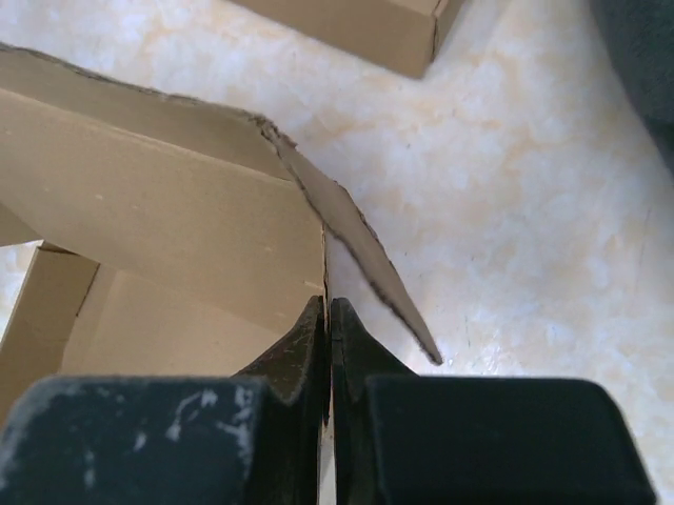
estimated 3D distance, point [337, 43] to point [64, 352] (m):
0.369
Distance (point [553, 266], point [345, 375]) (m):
0.294
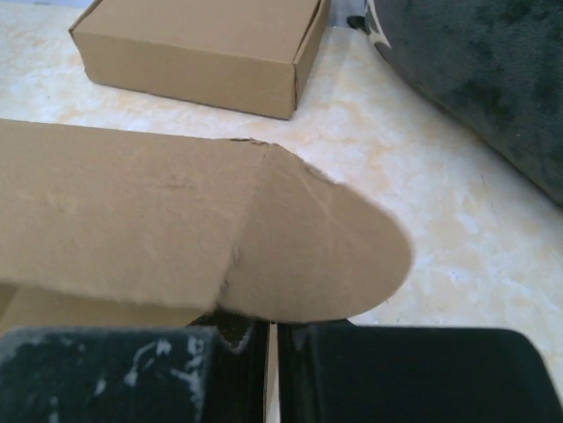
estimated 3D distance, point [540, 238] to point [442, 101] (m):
0.154
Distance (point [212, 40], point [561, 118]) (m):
0.326
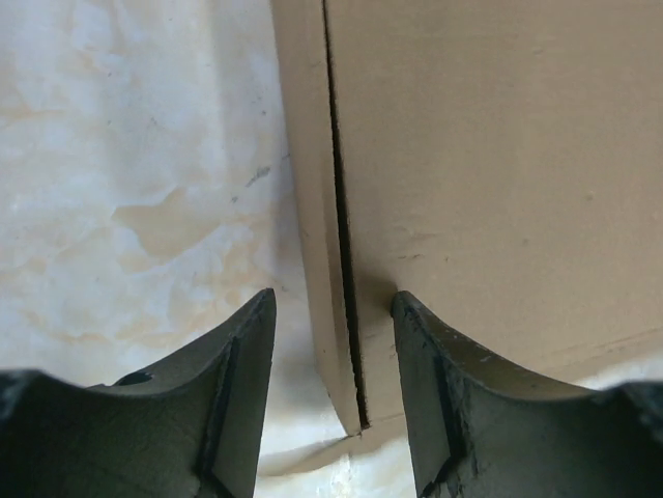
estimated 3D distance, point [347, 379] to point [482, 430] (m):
0.111
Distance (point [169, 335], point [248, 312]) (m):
0.090
